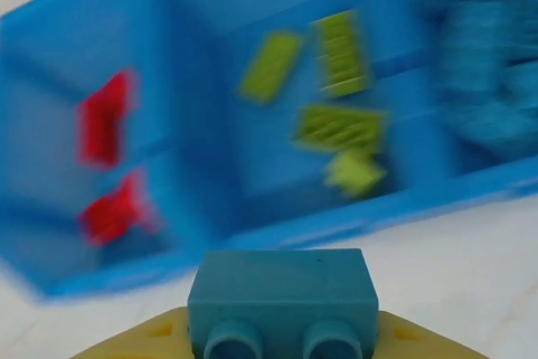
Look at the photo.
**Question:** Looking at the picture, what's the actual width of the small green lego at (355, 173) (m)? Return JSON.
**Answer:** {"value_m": 0.032}

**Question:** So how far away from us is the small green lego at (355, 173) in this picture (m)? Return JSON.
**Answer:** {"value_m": 0.302}

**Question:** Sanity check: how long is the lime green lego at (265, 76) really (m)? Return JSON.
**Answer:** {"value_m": 0.067}

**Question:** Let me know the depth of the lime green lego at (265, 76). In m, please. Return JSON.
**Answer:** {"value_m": 0.373}

